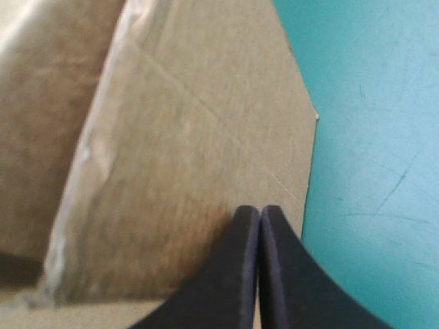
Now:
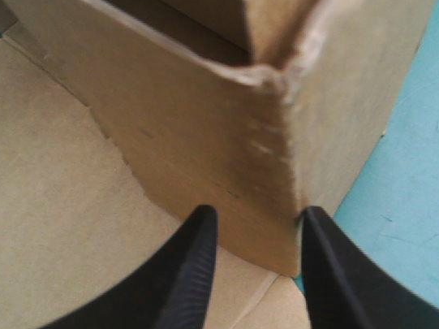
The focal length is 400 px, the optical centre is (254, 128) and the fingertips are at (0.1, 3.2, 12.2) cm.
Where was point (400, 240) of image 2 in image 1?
[354, 215]
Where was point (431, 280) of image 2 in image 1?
[392, 245]
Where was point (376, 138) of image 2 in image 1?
[312, 125]
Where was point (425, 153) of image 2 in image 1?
[357, 123]
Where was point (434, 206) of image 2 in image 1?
[377, 172]
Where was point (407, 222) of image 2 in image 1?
[357, 196]
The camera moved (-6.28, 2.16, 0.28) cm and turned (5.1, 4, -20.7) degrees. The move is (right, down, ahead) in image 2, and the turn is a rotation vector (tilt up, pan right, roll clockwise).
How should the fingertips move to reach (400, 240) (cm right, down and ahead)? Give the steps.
Same point in image 1: (354, 215)
Lens distortion: small
Corrected for the turn = (354, 215) rotated by (-5.1, -4, 20.7) degrees = (284, 277)
Shift in x = 284 - 400 = -116 px
Pixels from centre = 284 - 254 = 30 px
Depth = (focal length × move right - pixels from centre × move ahead) / shift = (400 × (-6.28) - 30 × 0.28) / (-116) = (-2512 - 8.4) / (-116) = -2520.4 / (-116) = 21.7 cm
Right of the camera = (x - centre x) × depth / focal length = (400 - 254) × 21.7 / 400 = 7.9 cm
Down from the camera = (y - centre y) × depth / focal length = (240 - 128) × 21.7 / 400 = 6.1 cm
Offset = (right, down, depth) - fingertips = (7.9, 6.1, 21.7) - (0.1, 3.2, 12.2) = (7.8, 2.9, 9.5) cm
Between the fingers? no
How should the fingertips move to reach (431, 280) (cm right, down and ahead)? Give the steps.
Same point in image 1: (392, 245)
Lens distortion: small
Corrected for the turn = (392, 245) rotated by (-5.1, -4, 20.7) degrees = (309, 319)
Shift in x = 309 - 431 = -122 px
Pixels from centre = 309 - 254 = 55 px
Depth = (focal length × move right - pixels from centre × move ahead) / shift = (400 × (-6.28) - 55 × 0.28) / (-122) = (-2512 - 15.4) / (-122) = -2527.4 / (-122) = 20.7 cm
Right of the camera ≈ 9.0 cm
Down from the camera ≈ 7.8 cm
Offset = (right, down, depth) - fingertips = (9.0, 7.8, 20.7) - (0.1, 3.2, 12.2) = (8.9, 4.6, 8.5) cm
Between the fingers? no
